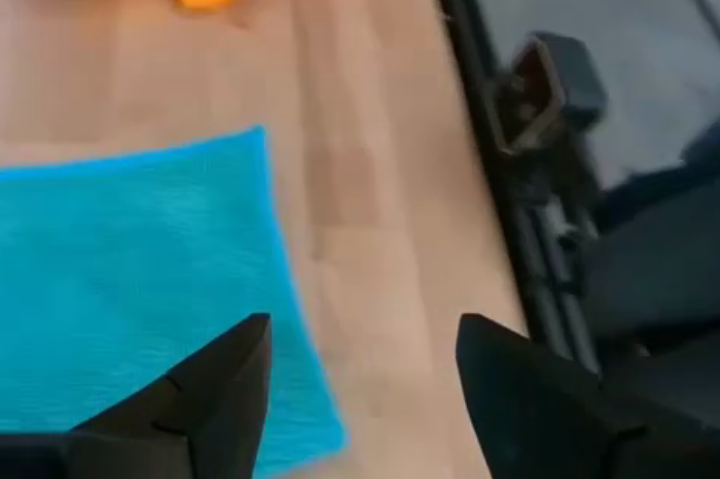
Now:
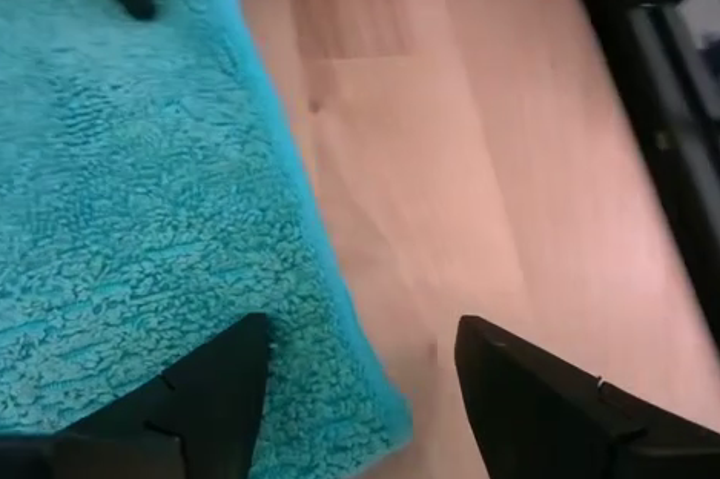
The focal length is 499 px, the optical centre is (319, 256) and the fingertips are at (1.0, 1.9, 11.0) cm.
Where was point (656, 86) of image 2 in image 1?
[525, 257]
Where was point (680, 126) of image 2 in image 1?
[539, 284]
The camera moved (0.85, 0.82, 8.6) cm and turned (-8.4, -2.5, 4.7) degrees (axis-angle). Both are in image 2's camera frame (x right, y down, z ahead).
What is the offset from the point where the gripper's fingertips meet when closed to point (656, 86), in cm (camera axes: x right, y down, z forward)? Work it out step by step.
Match in image 1: (525, 257)
Lens distortion: small
With the camera's turn undone = (525, 257) rotated by (8.4, 2.5, -4.7) degrees = (550, 164)
Parallax in x = 550 - 656 = -106 px
Pixels from centre = 550 - 319 = 231 px
Depth = (focal length × move right - pixels from centre × move ahead) / parallax = (499 × 0.85 - 231 × 8.6) / (-106) = (424.15 - 1986.6) / (-106) = -1562.45 / (-106) = 14.7 cm
Right of the camera = (x - centre x) × depth / focal length = (656 - 319) × 14.7 / 499 = 9.9 cm
Down from the camera = (y - centre y) × depth / focal length = (86 - 256) × 14.7 / 499 = -5.0 cm
Offset = (right, down, depth) - fingertips = (9.9, -5.0, 14.7) - (1.0, 1.9, 11.0) = (8.9, -6.9, 3.7) cm
Is that point where the fingertips would close? no
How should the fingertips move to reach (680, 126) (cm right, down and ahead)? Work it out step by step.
Match in image 1: (539, 284)
Lens distortion: small
With the camera's turn undone = (539, 284) rotated by (8.4, 2.5, -4.7) degrees = (565, 191)
Parallax in x = 565 - 680 = -115 px
Pixels from centre = 565 - 319 = 246 px
Depth = (focal length × move right - pixels from centre × move ahead) / parallax = (499 × 0.85 - 246 × 8.6) / (-115) = (424.15 - 2115.6) / (-115) = -1691.45 / (-115) = 14.7 cm
Right of the camera ≈ 10.8 cm
Down from the camera ≈ -3.9 cm
Offset = (right, down, depth) - fingertips = (10.8, -3.9, 14.7) - (1.0, 1.9, 11.0) = (9.8, -5.8, 3.7) cm
Is that point where the fingertips would close? no
